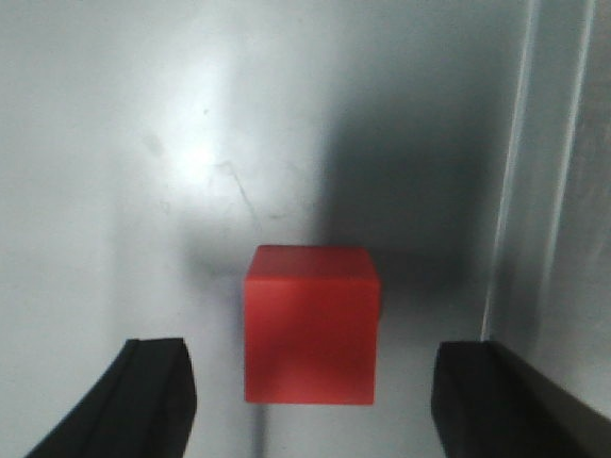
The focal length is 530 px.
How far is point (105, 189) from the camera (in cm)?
16.9
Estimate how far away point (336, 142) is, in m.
0.162
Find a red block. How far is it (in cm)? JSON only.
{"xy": [312, 297], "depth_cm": 13.6}
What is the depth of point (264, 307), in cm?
13.8
